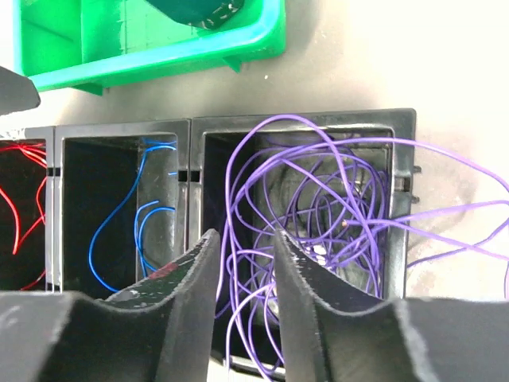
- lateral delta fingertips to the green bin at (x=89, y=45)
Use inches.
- left 6.5 inches
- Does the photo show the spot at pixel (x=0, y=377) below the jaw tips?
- yes
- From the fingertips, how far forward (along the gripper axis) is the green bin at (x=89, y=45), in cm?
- 24.0 centimetres
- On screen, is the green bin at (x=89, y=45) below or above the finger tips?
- above
